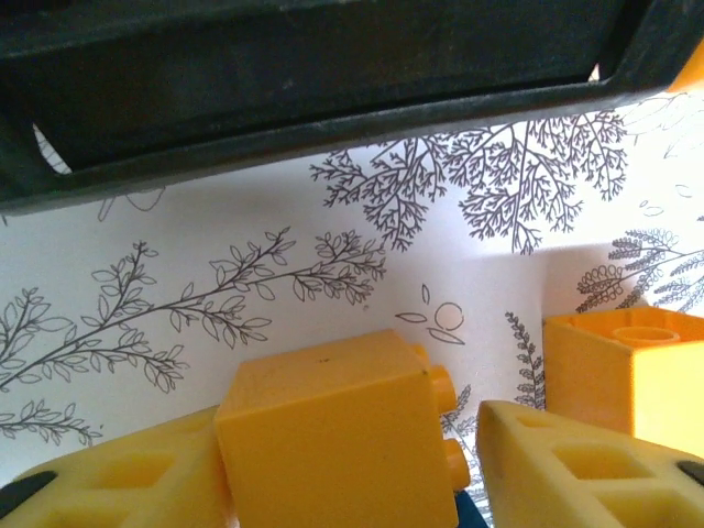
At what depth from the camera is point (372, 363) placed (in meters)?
0.083

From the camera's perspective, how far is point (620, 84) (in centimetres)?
7.4

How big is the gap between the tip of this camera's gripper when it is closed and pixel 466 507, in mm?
39

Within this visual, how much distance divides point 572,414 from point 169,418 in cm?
9.6

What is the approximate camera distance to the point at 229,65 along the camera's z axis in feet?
0.194

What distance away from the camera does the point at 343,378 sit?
7.7 cm

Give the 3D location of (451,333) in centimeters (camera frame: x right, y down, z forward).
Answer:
(2.4, 1.7, 10.8)

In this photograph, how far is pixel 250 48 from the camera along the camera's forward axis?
5.8 centimetres

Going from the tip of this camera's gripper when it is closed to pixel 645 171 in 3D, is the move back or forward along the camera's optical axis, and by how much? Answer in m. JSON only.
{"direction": "forward", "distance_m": 0.018}

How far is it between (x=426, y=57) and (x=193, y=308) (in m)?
0.073

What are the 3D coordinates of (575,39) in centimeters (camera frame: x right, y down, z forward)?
(3.5, -3.6, 6.7)

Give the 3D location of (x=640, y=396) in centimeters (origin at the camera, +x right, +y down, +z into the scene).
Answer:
(5.5, 2.5, 8.1)

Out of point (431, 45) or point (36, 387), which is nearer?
point (431, 45)

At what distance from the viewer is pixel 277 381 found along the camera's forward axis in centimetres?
8.4

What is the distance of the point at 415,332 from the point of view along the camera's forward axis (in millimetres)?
107

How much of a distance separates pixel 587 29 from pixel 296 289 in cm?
7.6

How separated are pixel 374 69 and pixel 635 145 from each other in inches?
3.30

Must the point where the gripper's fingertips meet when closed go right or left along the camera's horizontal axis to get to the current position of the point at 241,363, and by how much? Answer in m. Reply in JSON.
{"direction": "left", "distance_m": 0.029}

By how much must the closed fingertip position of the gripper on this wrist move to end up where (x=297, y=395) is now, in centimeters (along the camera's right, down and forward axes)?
(-1.2, -1.2, -2.0)

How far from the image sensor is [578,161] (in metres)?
0.109

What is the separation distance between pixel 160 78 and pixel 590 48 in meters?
0.066

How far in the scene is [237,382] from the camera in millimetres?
88

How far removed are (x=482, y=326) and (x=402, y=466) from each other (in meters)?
0.048

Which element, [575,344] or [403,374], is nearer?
[403,374]
